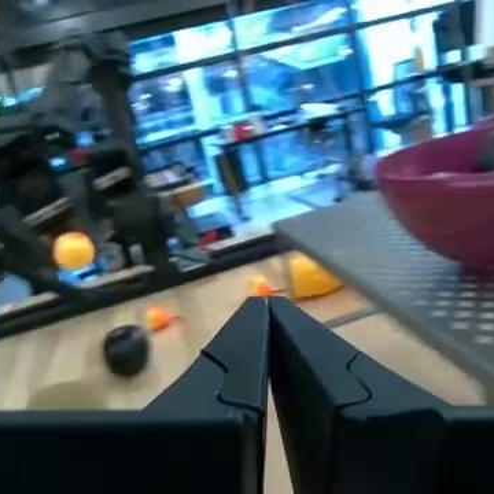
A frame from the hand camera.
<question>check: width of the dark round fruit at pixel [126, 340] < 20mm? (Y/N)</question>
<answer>N.</answer>
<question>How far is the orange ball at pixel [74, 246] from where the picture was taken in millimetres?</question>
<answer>360mm.</answer>
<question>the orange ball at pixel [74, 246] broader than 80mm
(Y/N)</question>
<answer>N.</answer>
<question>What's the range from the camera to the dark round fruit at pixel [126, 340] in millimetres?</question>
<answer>511mm.</answer>
